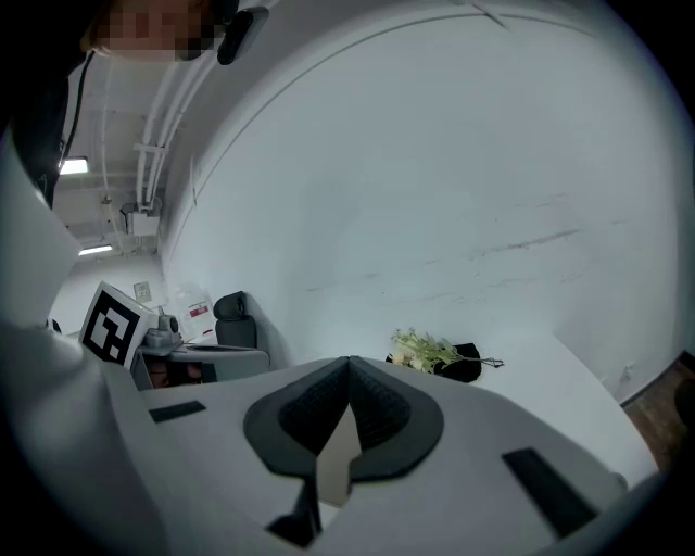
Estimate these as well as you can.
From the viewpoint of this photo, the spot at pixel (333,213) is 580 mm away.
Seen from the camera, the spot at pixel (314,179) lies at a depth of 591 mm.
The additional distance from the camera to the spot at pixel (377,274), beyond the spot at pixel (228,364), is 417 mm.
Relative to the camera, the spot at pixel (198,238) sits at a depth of 1223 mm.
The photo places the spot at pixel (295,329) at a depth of 772 mm.
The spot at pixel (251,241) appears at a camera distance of 821 mm.
